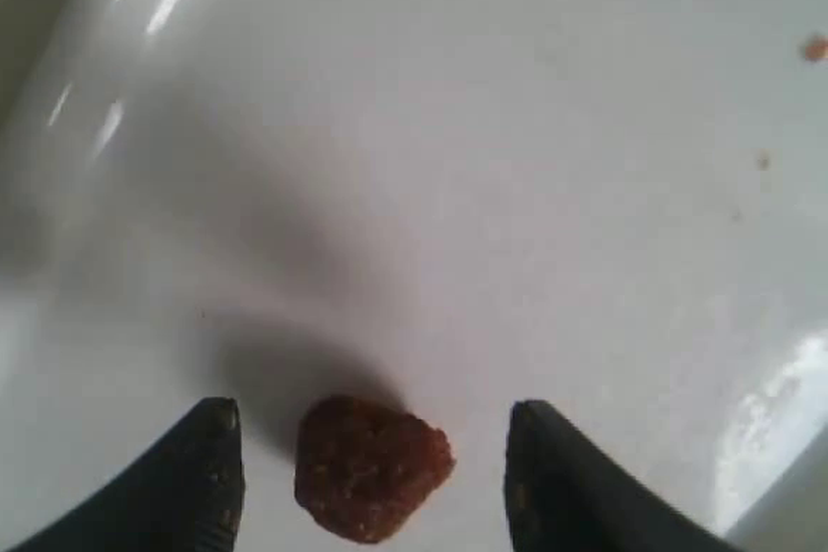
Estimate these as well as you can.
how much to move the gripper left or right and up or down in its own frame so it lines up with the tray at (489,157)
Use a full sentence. To center the tray at (489,157) on the tool axis, the gripper moves 2.2 cm right and 4.4 cm up.
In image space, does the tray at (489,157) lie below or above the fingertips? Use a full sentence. The tray at (489,157) appears above the fingertips in the photo.
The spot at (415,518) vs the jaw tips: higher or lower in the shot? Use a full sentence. In the shot, the spot at (415,518) appears lower than the jaw tips.
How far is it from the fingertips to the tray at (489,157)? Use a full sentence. The distance from the fingertips to the tray at (489,157) is 6.1 cm.
